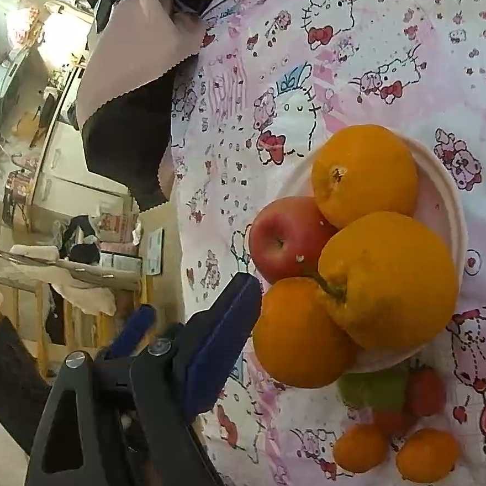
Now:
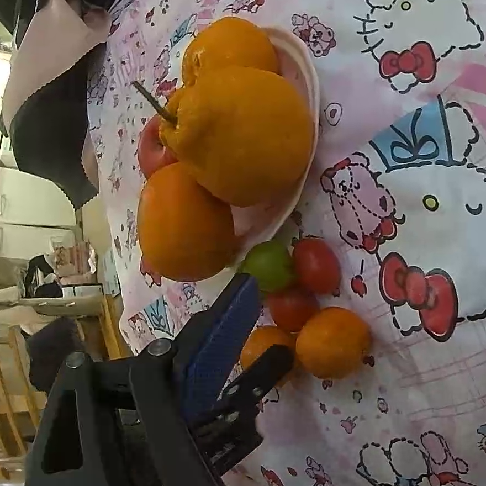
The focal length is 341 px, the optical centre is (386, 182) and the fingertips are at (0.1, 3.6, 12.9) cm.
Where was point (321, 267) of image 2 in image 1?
[431, 396]
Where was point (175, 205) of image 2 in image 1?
[304, 332]
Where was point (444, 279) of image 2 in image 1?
out of view
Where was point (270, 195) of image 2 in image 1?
[404, 346]
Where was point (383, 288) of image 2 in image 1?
[482, 422]
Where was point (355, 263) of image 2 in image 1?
[462, 396]
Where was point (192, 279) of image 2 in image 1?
[305, 387]
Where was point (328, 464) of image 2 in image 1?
out of view
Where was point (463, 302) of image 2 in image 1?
out of view
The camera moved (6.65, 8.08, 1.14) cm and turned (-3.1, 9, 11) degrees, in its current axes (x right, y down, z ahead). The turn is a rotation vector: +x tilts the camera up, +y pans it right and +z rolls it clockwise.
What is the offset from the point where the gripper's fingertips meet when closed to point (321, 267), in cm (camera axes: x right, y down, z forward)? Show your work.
In image 1: (431, 396)
Lens distortion: too large to triangulate
Depth by eye ≈ 20.0 cm
Right of the camera ≈ -4.0 cm
Down from the camera ≈ 5.2 cm
From the fingertips = (right, down, depth) - fingertips = (-4.0, 5.2, 20.0) - (0.1, 3.6, 12.9) = (-4.1, 1.6, 7.1) cm
Between the fingers? no
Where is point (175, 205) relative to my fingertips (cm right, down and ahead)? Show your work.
In image 1: (304, 332)
Lens distortion: too large to triangulate
Depth by eye ≈ 17.7 cm
Right of the camera ≈ -12.8 cm
Down from the camera ≈ 1.4 cm
From the fingertips = (right, down, depth) - fingertips = (-12.8, 1.4, 17.7) - (0.1, 3.6, 12.9) = (-12.9, -2.2, 4.8) cm
Between the fingers? no
